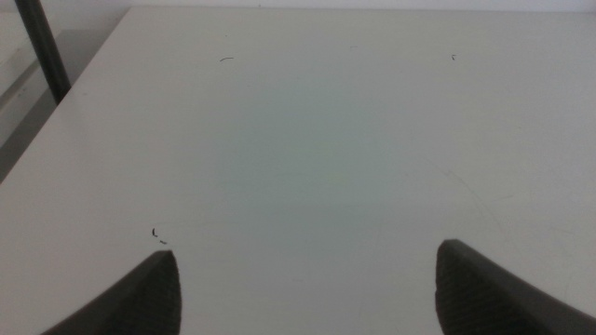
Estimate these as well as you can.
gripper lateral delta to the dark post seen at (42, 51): 225 millimeters left
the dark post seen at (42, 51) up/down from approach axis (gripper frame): 35 millimeters up
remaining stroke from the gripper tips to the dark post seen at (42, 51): 278 millimeters
